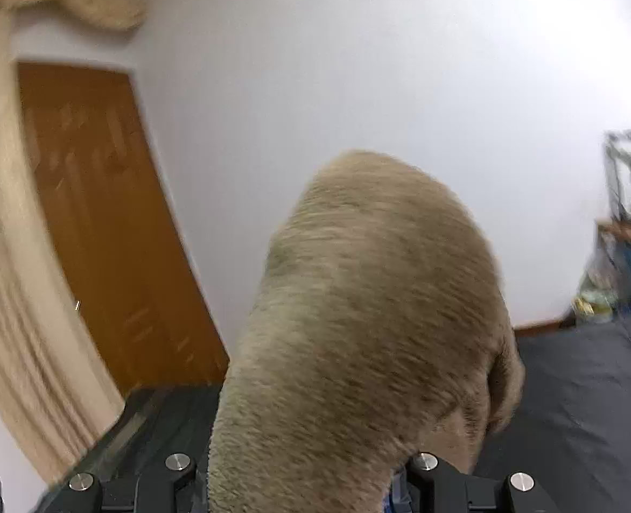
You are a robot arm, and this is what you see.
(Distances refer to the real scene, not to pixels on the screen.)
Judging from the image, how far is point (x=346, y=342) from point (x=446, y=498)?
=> 1.9 inches
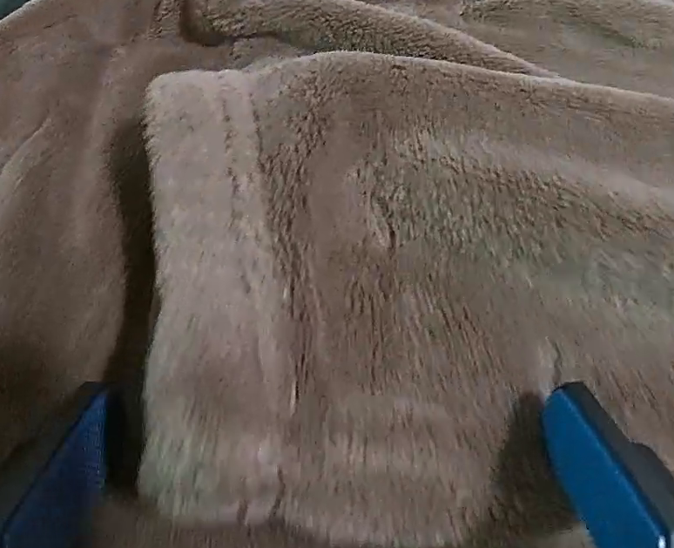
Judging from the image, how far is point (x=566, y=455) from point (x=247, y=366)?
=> 2.5 inches
